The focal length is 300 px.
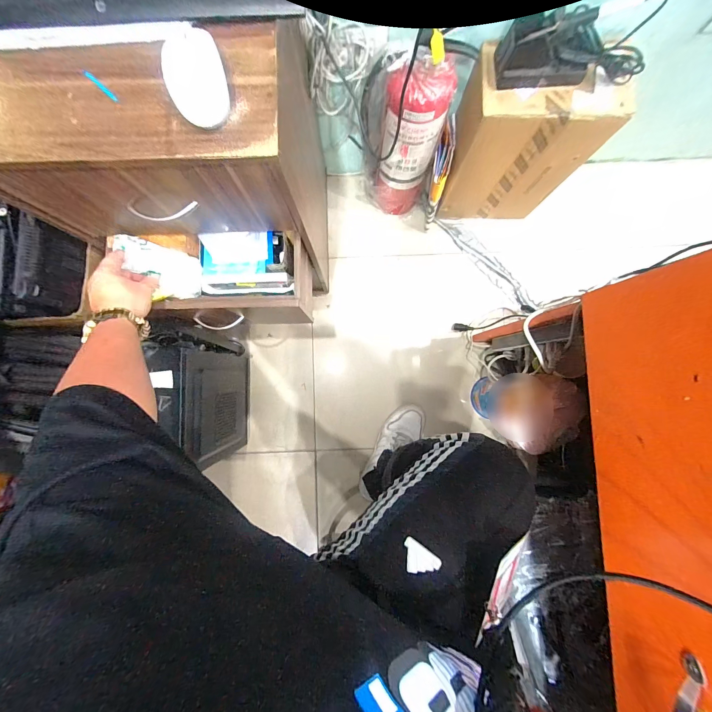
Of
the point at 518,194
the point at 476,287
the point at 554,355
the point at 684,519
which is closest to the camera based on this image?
the point at 684,519

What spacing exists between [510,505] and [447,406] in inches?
22.73

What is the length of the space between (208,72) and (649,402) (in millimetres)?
585

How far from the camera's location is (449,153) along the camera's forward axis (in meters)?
0.78

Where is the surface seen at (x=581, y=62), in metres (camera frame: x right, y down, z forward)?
(0.432, -0.561, 0.581)

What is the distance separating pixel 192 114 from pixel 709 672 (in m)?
0.74

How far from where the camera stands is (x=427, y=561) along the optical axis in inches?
14.50

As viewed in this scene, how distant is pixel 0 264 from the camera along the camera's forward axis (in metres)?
0.51

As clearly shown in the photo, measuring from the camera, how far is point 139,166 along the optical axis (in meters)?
0.37

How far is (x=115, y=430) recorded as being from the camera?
29.0 cm

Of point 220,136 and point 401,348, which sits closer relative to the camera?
point 220,136

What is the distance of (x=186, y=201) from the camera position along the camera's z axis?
44.9 centimetres

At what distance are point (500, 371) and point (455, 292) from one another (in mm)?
287

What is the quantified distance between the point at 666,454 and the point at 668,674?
22.8 centimetres

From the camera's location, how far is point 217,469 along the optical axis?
95.9cm

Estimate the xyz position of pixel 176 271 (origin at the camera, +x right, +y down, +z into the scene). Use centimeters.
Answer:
(-34.6, -16.2, 58.6)

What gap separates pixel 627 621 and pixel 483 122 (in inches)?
32.47

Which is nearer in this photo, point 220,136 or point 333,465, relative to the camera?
point 220,136

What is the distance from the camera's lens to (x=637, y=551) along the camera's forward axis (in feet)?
1.10

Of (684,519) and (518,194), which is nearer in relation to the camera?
(684,519)

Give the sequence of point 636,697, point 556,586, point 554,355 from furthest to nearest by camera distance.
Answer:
point 556,586, point 554,355, point 636,697

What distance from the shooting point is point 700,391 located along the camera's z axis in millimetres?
271

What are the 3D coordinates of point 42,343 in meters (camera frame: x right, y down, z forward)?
(-0.649, -0.025, 0.629)
